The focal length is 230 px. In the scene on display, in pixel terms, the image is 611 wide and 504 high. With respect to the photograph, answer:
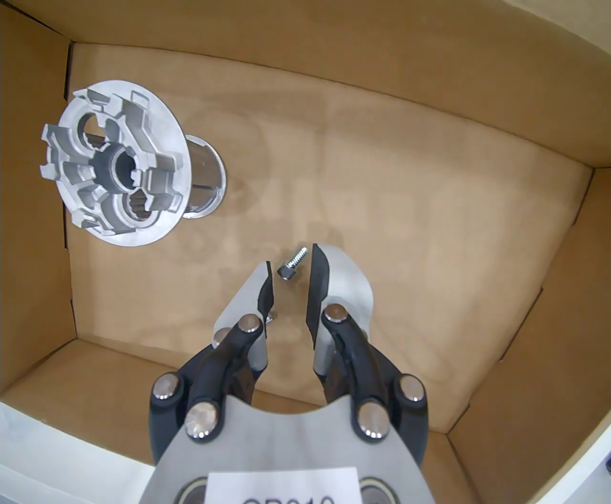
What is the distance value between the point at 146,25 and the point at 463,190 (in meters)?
0.179

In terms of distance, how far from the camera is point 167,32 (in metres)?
0.098

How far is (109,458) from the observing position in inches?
9.16

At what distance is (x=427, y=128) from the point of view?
0.381 ft

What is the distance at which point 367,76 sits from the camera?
0.102m

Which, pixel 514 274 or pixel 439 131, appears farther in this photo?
pixel 514 274

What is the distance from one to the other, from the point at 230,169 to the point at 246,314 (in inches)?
3.40

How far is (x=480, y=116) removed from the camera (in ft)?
0.350

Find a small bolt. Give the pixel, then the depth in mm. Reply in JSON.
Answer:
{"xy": [291, 266], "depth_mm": 137}

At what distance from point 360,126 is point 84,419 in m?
0.225

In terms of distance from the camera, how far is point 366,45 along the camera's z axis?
0.082 m

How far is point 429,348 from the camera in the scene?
15.3 centimetres

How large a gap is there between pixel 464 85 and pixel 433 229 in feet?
0.239

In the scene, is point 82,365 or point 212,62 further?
point 82,365

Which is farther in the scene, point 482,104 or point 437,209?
point 437,209

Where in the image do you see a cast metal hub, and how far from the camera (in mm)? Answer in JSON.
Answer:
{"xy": [122, 169], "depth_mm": 83}

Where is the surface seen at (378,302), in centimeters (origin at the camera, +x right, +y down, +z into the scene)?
(5.3, 3.3, 14.7)

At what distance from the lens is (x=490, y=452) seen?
0.435ft

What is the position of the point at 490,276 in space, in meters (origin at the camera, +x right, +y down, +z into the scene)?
(0.123, 0.015, 0.138)
